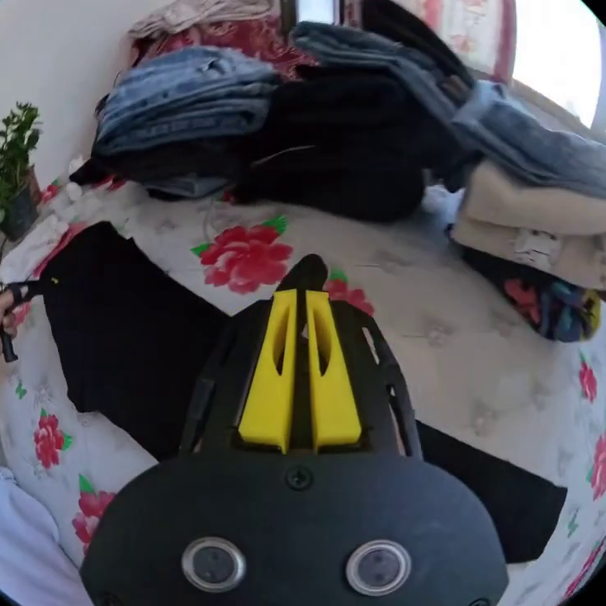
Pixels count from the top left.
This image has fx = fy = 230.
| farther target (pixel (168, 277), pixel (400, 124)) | pixel (168, 277) |
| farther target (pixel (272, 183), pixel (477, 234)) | pixel (272, 183) |
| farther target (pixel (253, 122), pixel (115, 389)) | pixel (253, 122) |
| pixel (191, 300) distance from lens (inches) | 12.1 |
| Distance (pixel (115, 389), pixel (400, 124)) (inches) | 20.8 |
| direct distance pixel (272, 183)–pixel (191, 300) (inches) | 10.9 |
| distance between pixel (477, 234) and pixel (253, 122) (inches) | 16.3 |
